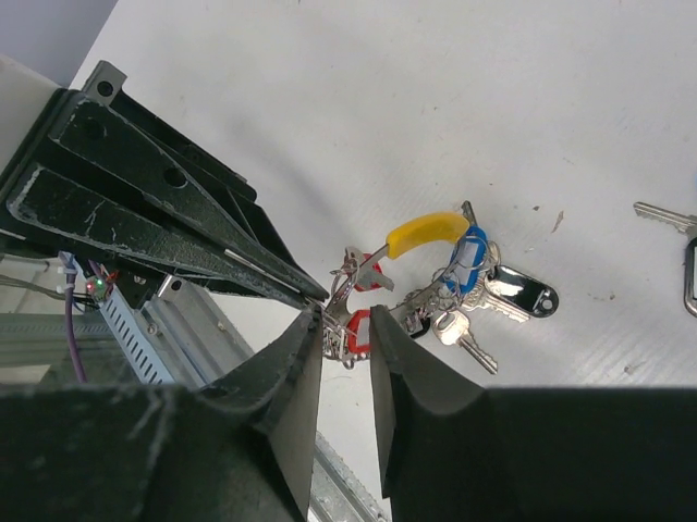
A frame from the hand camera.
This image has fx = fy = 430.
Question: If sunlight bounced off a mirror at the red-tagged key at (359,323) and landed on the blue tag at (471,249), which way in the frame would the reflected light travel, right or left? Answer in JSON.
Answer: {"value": "right"}

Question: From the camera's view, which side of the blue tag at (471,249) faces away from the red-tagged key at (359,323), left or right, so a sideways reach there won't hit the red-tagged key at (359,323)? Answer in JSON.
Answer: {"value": "right"}

